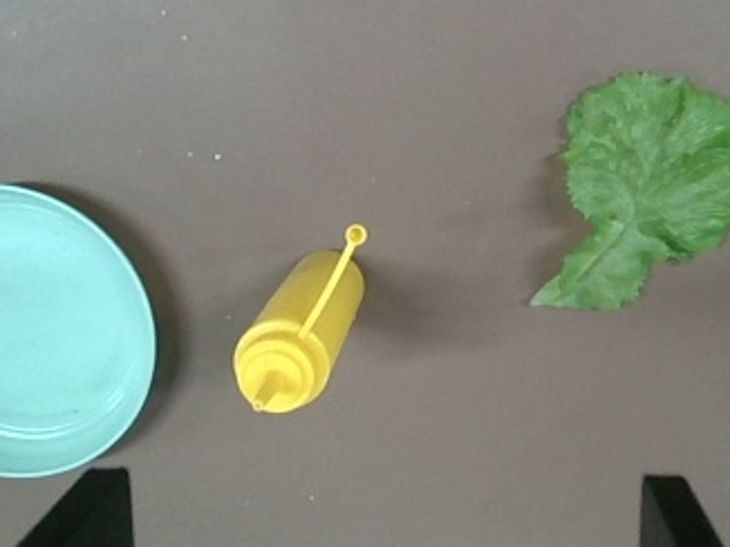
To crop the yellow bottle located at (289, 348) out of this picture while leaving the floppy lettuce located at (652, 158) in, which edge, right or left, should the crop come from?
left

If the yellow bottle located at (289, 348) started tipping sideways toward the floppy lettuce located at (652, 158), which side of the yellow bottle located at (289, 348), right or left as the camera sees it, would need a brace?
right

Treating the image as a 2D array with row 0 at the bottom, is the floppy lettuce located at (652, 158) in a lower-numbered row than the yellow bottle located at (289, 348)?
no

